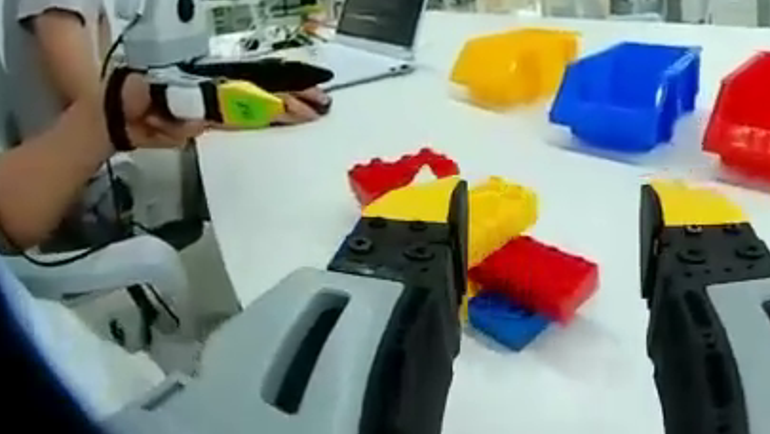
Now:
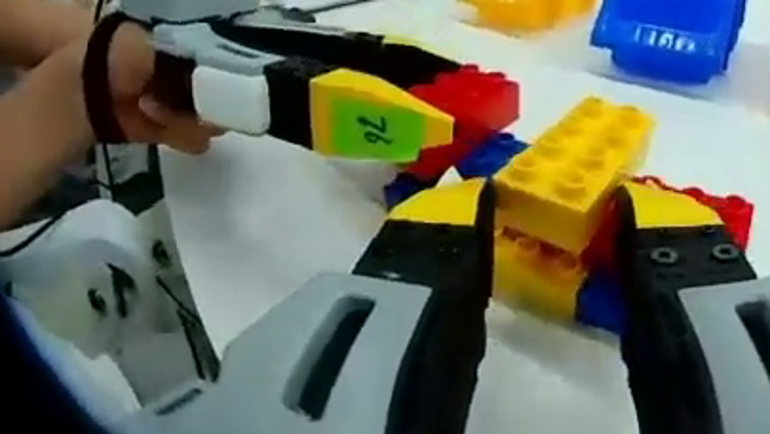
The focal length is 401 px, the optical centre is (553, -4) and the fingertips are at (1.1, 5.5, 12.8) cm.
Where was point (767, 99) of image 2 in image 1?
[704, 165]
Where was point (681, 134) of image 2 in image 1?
[611, 203]
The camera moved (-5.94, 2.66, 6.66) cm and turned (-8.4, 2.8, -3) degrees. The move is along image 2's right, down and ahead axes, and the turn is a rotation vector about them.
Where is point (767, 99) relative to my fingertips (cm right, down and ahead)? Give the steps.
Match in image 1: (704, 165)
Lens distortion: too large to triangulate
Depth ~ 28.1 cm
Right of the camera ~ 17.1 cm
Down from the camera ~ 8.3 cm
Offset = (right, down, depth) - fingertips = (17.1, 8.3, 28.1) - (1.1, 5.5, 12.8) = (16.0, 2.8, 15.3) cm
Between the fingers? no
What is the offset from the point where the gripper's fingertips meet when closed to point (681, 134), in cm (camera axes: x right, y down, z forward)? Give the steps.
Match in image 1: (611, 203)
Lens distortion: large, but it has little effect on this depth
Without the rotation = (611, 203) rotated by (8.4, -2.8, 3) degrees = (579, 135)
Shift in x = 579 - 681 = -102 px
Pixels from centre = 579 - 553 = 26 px
Depth = (focal length * move right - pixels from centre * move ahead) / shift = (401 * (-5.94) - 26 * 6.66) / (-102) = (-2381.94 - 173.16) / (-102) = -2555.1 / (-102) = 25.1 cm
Right of the camera ~ 8.7 cm
Down from the camera ~ 9.3 cm
Offset = (right, down, depth) - fingertips = (8.7, 9.3, 25.1) - (1.1, 5.5, 12.8) = (7.6, 3.8, 12.3) cm
Between the fingers? no
